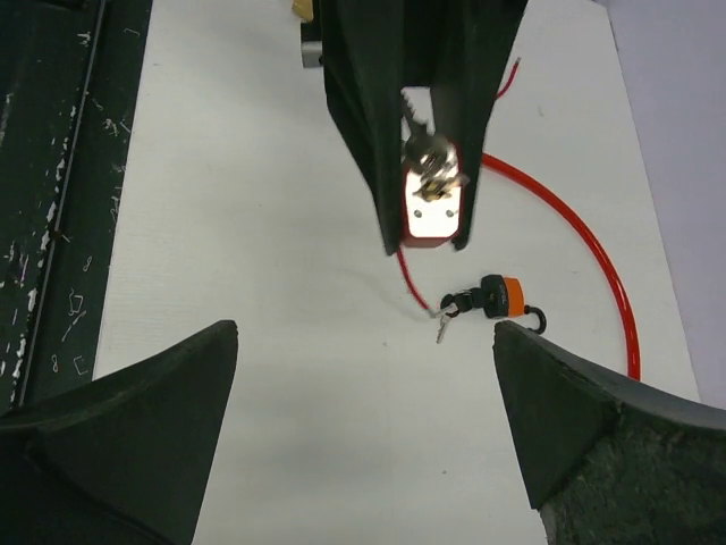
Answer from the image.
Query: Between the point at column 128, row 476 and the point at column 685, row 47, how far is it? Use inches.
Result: Approximately 33.5 inches.
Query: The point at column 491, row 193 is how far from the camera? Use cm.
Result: Roughly 53.5 centimeters.
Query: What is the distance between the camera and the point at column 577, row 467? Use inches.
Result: 3.5 inches.
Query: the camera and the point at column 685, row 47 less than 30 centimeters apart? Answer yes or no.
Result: No.
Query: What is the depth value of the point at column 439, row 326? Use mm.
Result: 450 millimeters from the camera.
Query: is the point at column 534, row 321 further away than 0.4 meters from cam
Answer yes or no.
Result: Yes.
